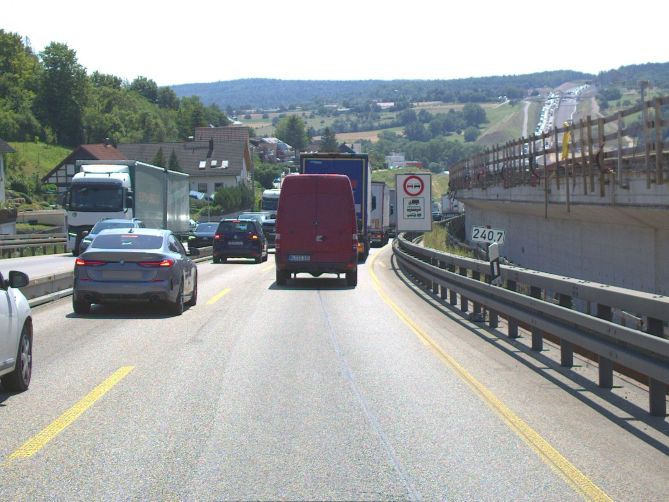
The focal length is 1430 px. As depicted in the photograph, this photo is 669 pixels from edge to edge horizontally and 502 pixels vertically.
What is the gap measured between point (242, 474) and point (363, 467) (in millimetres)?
838

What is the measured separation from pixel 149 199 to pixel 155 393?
164ft

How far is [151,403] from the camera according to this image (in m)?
12.2

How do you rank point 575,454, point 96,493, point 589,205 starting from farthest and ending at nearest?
point 589,205 → point 575,454 → point 96,493

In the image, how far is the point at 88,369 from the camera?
14.9 m

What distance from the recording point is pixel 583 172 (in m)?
40.9

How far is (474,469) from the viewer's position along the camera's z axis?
9.08 m

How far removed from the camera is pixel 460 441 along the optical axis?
33.5 feet

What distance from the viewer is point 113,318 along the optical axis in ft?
73.5

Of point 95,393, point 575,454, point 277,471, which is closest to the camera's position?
point 277,471

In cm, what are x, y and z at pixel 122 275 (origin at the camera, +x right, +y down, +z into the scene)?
(-333, 38, 2245)

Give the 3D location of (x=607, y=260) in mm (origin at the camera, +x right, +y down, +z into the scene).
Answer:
(8252, 296, 43432)

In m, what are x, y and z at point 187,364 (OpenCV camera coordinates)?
(-1.59, 1.22, 15.46)

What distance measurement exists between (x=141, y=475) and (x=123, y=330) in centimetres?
1105

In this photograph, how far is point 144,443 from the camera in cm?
989

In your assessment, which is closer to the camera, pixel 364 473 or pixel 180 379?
pixel 364 473

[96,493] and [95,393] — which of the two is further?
[95,393]

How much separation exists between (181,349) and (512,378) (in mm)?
4482

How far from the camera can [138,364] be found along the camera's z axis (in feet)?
50.5

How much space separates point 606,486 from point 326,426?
2.97 m

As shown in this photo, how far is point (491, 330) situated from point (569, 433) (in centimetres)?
1006

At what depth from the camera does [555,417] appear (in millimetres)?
11514

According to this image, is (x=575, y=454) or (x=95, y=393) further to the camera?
(x=95, y=393)
